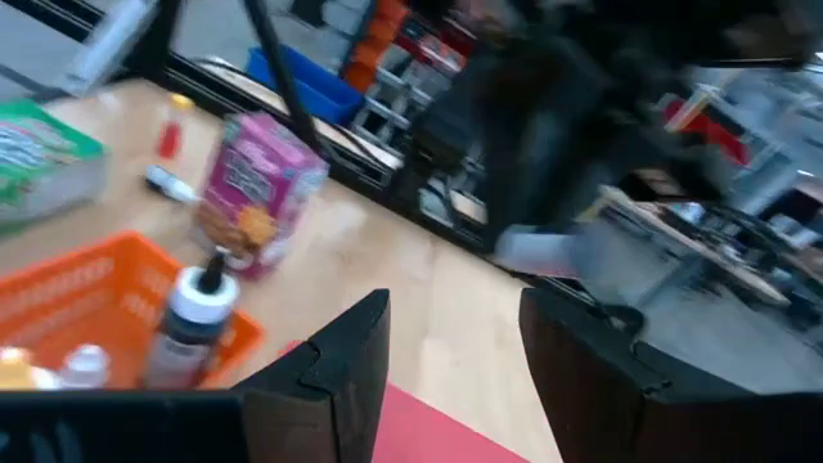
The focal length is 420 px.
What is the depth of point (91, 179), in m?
0.323
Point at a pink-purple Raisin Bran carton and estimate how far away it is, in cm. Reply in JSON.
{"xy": [270, 171], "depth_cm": 30.3}
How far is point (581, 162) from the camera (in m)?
0.170
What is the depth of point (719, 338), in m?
3.577
